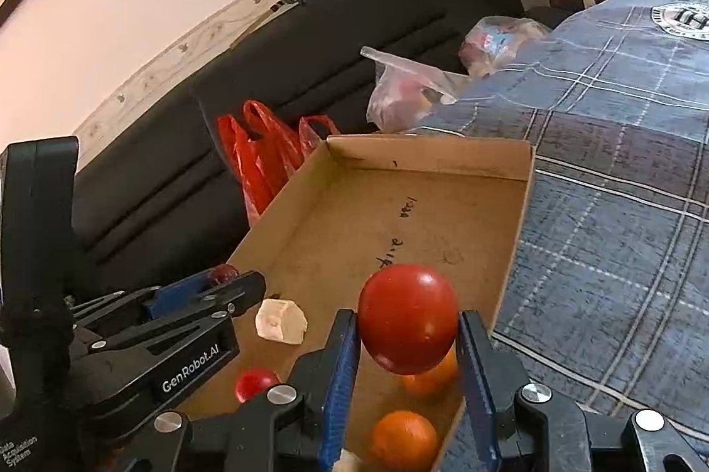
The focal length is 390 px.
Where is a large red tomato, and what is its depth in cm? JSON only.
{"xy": [408, 317], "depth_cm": 10.7}
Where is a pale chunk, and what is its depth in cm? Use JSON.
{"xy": [280, 321], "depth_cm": 23.9}
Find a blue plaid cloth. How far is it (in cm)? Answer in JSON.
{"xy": [677, 166], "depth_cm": 24.5}
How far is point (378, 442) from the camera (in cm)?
17.0
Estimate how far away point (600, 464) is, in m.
0.063
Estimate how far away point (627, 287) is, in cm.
20.9
